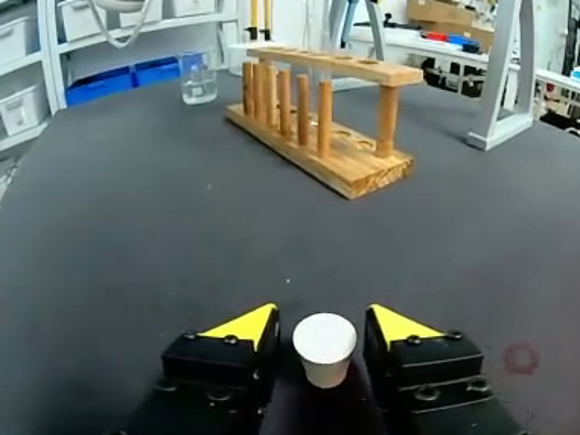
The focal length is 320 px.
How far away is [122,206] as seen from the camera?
22.5 centimetres

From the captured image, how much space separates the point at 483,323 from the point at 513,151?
24.5 centimetres

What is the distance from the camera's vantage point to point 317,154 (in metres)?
0.250

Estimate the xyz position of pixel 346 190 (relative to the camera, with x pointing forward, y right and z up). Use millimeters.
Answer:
(218, 39, 18)

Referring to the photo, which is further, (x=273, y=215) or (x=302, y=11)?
(x=302, y=11)

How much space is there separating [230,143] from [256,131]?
30 millimetres

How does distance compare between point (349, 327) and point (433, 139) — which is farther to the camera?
point (433, 139)

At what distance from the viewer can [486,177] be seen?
0.232 metres

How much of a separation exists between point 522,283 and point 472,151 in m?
0.185

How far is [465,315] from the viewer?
0.125 metres

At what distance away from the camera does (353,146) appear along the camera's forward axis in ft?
0.852

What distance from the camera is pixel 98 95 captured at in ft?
4.758

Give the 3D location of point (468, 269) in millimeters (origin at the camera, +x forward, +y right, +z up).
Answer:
(148, 92, -29)

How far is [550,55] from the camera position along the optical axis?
354.6 cm

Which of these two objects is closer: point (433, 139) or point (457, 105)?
point (433, 139)

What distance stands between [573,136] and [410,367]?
18.47 inches

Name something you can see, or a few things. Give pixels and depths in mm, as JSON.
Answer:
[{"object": "stopper", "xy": [326, 347], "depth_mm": 99}]

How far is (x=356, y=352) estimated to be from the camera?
121 millimetres
